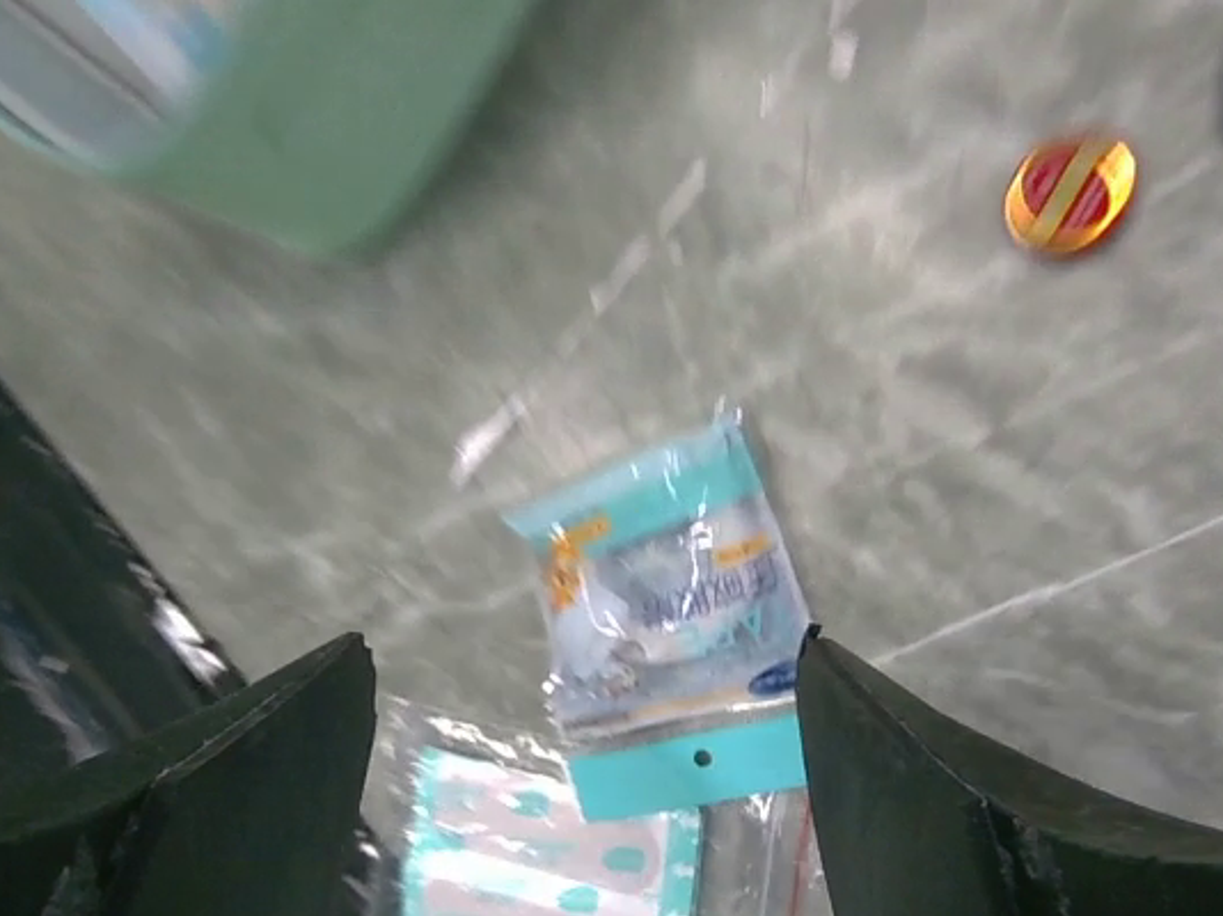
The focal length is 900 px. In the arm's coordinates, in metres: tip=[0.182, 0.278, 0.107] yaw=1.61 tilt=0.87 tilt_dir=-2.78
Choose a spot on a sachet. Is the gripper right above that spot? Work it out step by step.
Sachet: at (667, 607)
Where the gripper would land: (715, 598)
Error right in the picture ≈ -0.012 m
Error up in the picture ≈ -0.004 m
Picture right, in the arm's axes = (cos(yaw), sin(yaw)) = (cos(1.61), sin(1.61)) = (-0.039, 0.999)
Picture up, in the arm's axes = (-sin(yaw), cos(yaw)) = (-0.999, -0.039)
Move = error right × picture right + error up × picture up = -0.012 × (-0.039, 0.999) + (-0.004) × (-0.999, -0.039) = (0.004, -0.012) m
Target = tip + move = (0.182, 0.278) + (0.004, -0.012) = (0.186, 0.266) m
Length of the move = √(0.004² + (-0.012)²) = 0.013 m
Lined up (within 0.02 m)? 0.013 < 0.02, so yes
